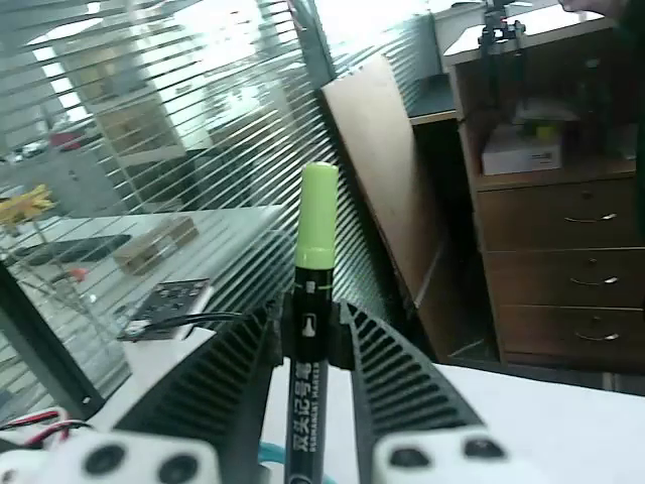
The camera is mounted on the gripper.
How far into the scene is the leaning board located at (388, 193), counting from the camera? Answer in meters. Roughly 1.222 meters from the viewpoint.
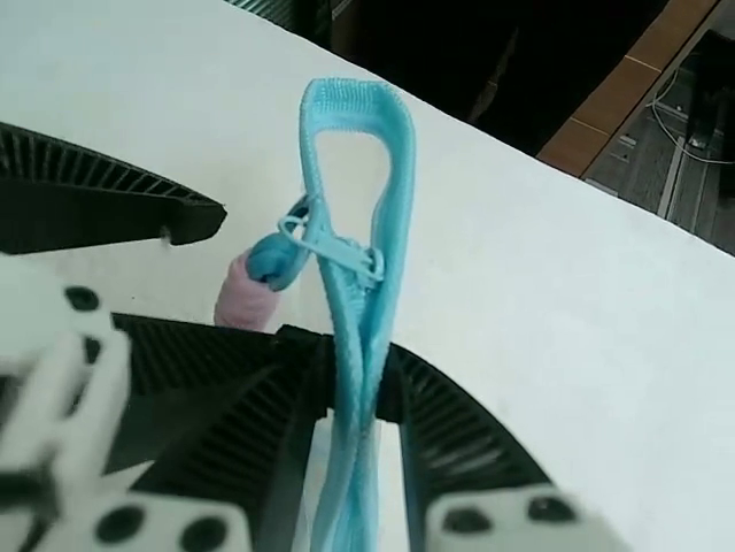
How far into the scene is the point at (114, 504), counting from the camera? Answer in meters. Roughly 0.077 meters from the viewpoint.
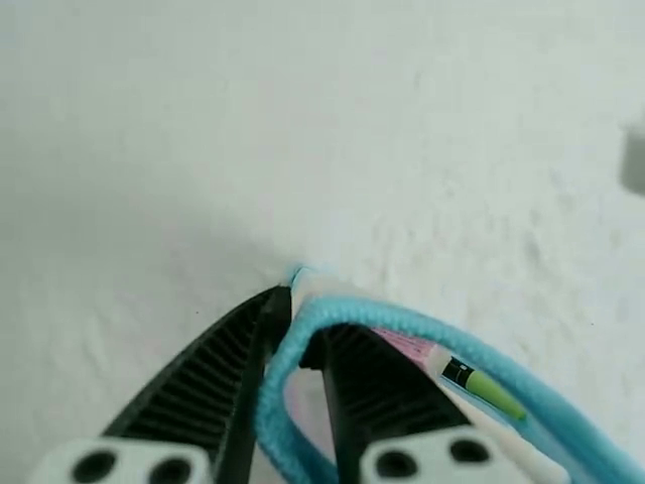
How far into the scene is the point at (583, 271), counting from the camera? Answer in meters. Roughly 0.270 meters from the viewpoint.
